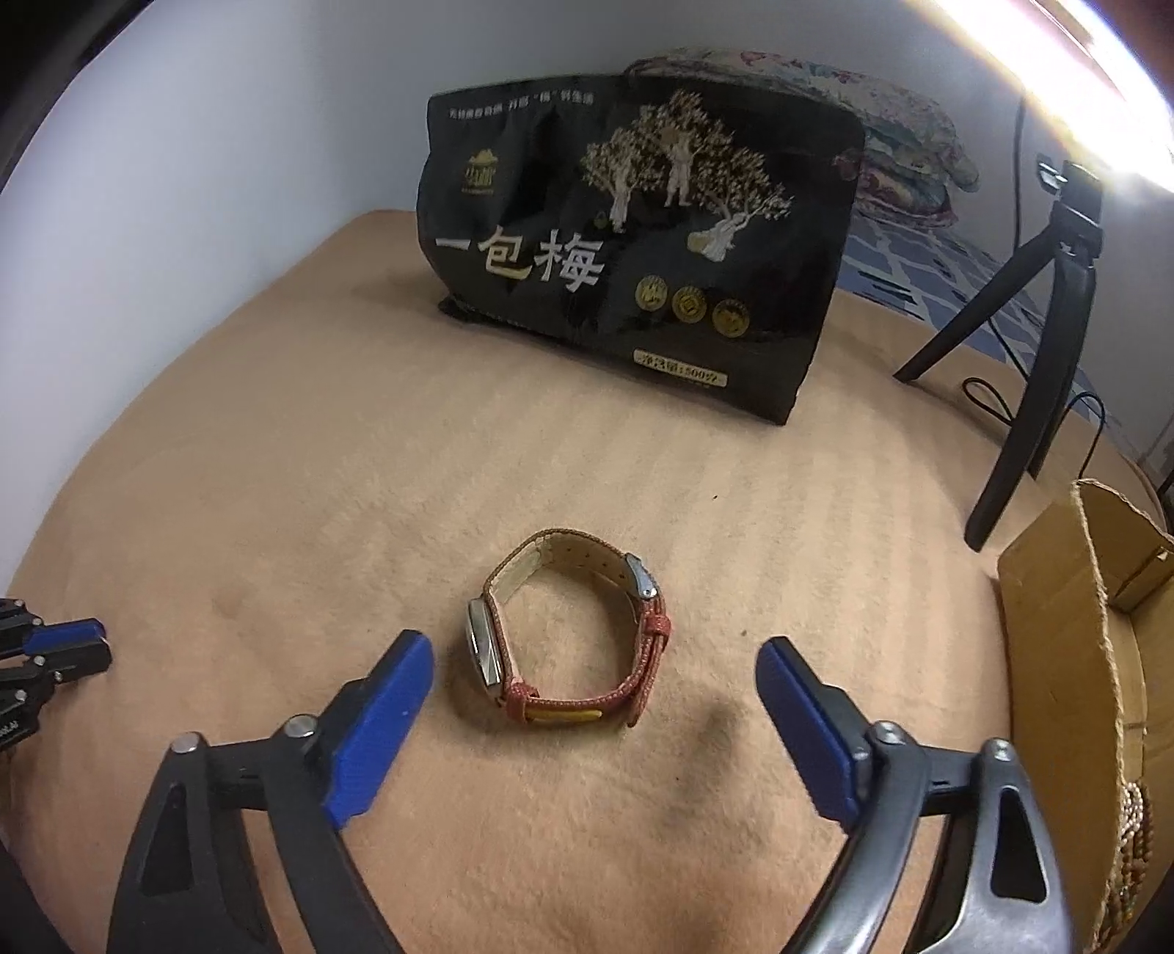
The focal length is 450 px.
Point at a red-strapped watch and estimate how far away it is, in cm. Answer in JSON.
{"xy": [552, 548], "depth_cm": 14.6}
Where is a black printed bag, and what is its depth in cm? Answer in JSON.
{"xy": [666, 227], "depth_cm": 16.9}
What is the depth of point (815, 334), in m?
0.161
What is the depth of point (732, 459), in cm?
18.6
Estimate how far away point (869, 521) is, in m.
0.167
